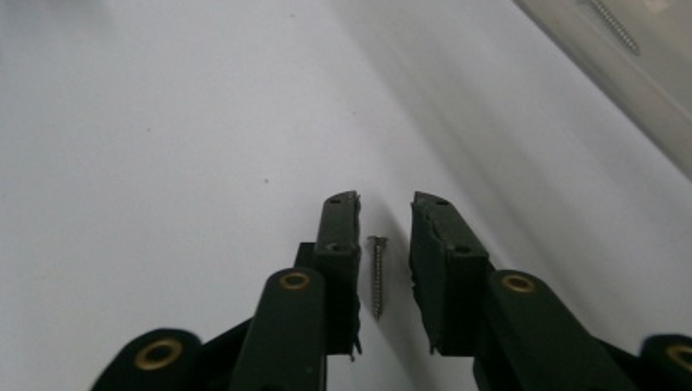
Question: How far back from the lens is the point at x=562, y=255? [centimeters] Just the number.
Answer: 11.4

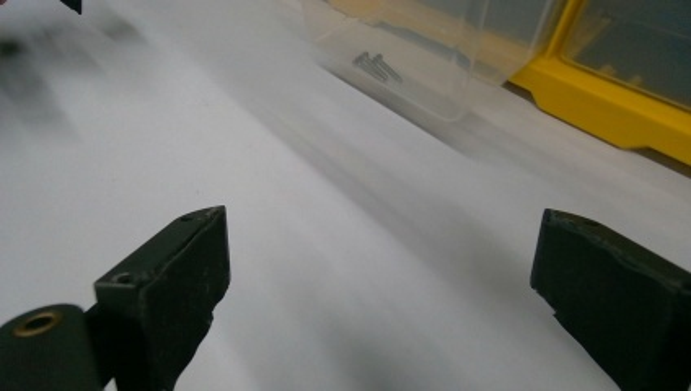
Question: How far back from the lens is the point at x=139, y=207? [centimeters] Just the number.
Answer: 18.7

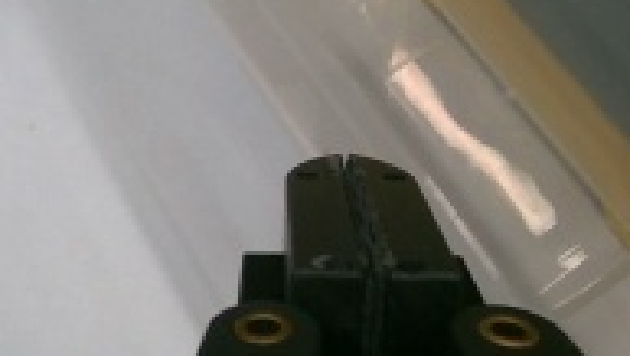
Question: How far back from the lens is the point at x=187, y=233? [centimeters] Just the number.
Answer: 23.1

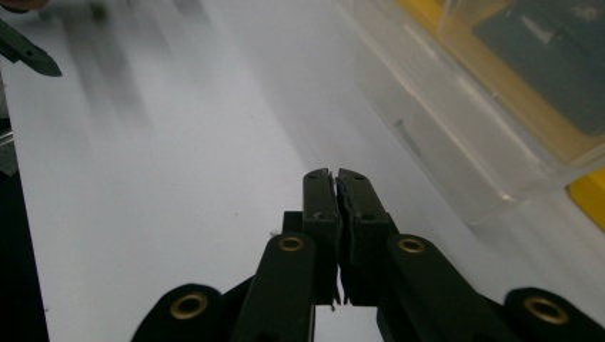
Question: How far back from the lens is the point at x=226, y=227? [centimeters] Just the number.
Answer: 20.1

